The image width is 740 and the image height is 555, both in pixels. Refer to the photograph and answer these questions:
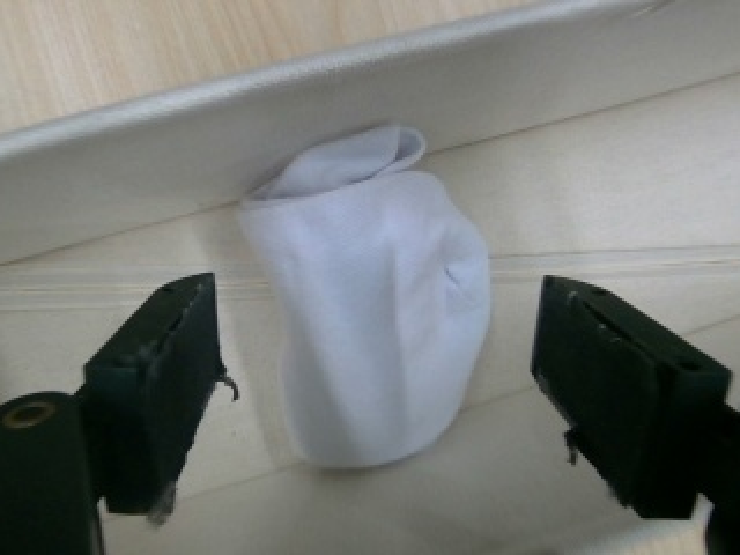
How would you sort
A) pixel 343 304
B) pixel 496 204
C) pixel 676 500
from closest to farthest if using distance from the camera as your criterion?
pixel 676 500
pixel 343 304
pixel 496 204

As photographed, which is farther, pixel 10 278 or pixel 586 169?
pixel 586 169

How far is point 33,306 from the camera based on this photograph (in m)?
0.17

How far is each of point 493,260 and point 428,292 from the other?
0.04 metres

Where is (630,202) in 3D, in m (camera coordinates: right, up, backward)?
(0.103, 0.030, -0.208)

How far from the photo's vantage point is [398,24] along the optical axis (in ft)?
0.65

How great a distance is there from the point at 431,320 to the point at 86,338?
4.84 inches

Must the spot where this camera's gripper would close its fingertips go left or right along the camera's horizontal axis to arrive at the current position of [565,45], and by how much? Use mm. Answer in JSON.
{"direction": "right", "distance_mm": 43}

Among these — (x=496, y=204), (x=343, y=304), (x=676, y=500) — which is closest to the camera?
(x=676, y=500)

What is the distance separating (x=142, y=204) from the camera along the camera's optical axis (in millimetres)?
142

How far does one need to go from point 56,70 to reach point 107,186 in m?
0.10

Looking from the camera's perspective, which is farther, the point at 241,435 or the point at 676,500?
the point at 241,435

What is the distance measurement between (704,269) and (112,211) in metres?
0.22

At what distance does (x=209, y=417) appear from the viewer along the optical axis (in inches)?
7.09

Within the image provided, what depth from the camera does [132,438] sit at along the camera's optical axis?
0.07 metres

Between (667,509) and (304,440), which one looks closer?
(667,509)

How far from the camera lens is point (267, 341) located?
0.603ft

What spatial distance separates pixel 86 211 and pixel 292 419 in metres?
0.10

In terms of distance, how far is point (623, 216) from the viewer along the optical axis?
0.21 m

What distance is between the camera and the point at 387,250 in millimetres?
165

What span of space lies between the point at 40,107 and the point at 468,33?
16.3 cm

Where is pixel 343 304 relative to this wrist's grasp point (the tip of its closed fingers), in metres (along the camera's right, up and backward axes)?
(-0.009, -0.002, -0.053)

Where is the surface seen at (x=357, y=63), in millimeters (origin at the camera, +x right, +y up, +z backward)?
(-2, 39, -91)

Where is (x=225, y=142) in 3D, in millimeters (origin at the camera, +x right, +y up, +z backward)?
(-33, 30, -111)

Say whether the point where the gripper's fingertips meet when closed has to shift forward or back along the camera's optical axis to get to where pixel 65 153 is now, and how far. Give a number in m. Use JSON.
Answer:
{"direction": "back", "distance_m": 0.024}

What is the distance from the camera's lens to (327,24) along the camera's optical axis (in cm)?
19.3

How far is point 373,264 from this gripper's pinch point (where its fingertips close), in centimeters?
5.3
